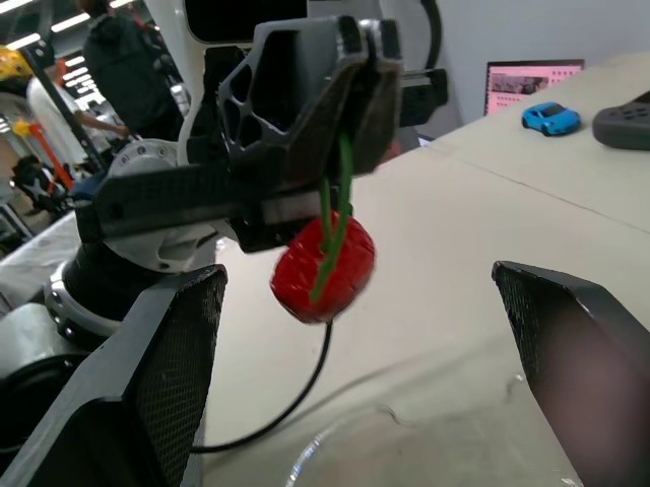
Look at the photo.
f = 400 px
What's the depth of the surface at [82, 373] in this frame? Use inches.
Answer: 2.4 inches
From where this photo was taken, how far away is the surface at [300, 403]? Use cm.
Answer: 29.9 centimeters
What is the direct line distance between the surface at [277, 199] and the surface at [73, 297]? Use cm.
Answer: 18.9 centimeters
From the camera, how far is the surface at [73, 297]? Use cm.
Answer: 23.8 centimeters
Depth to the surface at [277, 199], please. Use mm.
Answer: 115 millimeters
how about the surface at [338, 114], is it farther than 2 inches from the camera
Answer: Yes
